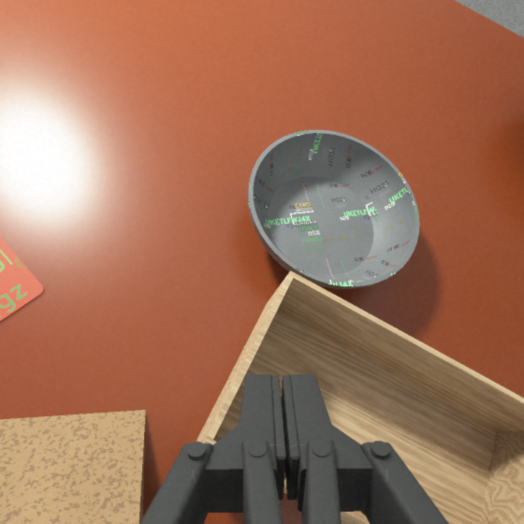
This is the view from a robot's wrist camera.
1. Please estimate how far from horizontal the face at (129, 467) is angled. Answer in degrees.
43 degrees
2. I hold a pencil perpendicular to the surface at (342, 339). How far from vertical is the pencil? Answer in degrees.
90 degrees
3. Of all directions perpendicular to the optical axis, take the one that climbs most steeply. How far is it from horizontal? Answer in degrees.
27 degrees
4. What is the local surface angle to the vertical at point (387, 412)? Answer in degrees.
90 degrees
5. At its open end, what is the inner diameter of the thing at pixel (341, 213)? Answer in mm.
94 mm
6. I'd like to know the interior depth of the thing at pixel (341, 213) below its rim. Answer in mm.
24 mm
